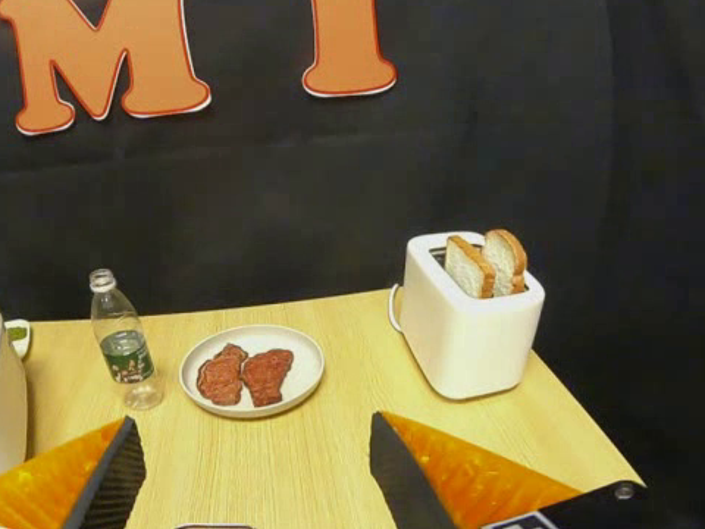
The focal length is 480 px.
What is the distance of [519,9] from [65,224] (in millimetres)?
948

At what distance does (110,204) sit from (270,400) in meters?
0.48

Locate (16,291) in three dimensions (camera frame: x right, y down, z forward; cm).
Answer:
(-67.0, 8.2, 77.7)

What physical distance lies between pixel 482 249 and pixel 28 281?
822 millimetres

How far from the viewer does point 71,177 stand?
692mm

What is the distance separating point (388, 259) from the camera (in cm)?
88.1

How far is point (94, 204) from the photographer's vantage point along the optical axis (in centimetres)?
72.5

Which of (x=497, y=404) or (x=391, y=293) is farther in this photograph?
(x=391, y=293)

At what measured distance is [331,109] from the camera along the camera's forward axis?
28.75 inches

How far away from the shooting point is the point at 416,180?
0.82 m

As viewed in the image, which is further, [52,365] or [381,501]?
[52,365]

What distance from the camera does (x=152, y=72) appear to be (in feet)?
2.10

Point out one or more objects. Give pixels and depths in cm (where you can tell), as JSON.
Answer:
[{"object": "water bottle", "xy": [118, 346]}, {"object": "wooden table", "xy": [316, 470], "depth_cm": 45.3}]

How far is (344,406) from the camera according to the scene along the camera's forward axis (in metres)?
0.55

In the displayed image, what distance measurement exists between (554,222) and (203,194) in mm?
692

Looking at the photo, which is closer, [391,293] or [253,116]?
[253,116]

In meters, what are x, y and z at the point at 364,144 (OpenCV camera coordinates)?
(0.026, -0.226, 0.770)

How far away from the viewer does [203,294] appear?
84.6cm
